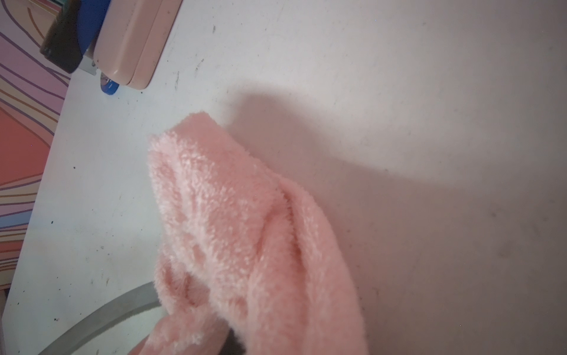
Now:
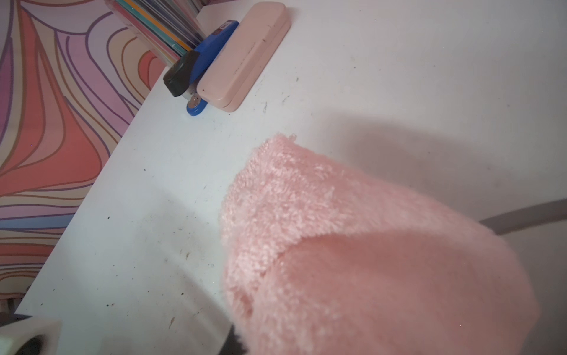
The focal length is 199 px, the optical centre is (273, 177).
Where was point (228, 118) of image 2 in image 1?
[141, 98]
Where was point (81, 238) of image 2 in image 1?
[37, 241]
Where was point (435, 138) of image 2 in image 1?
[402, 142]
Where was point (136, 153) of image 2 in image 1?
[68, 145]
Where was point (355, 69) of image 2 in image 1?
[290, 1]
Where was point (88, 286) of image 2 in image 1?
[43, 294]
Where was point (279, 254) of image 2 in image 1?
moved
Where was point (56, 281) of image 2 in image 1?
[25, 282]
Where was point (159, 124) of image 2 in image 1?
[84, 106]
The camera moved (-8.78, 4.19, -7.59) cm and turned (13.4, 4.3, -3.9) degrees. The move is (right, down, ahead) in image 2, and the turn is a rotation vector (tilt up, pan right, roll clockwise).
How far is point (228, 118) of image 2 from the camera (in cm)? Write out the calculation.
Same point in image 1: (141, 98)
Lens distortion: small, but non-square pixels can throw off triangulation
Depth by eye: about 29.1 cm
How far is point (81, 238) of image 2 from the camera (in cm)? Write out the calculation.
Same point in image 1: (37, 241)
Lens distortion: small
Without the rotation = (37, 241) rotated by (-13.4, -4.3, 3.9) degrees = (-39, 287)
Disparity in x = -39 - 81 = -120 px
Pixels from centre = -39 - 273 = -312 px
Depth = (focal length * move right - pixels from centre * move ahead) / disparity = (199 * (-8.78) - (-312) * (-7.59)) / (-120) = (-1747.22 - 2368.08) / (-120) = -4115.3 / (-120) = 34.3 cm
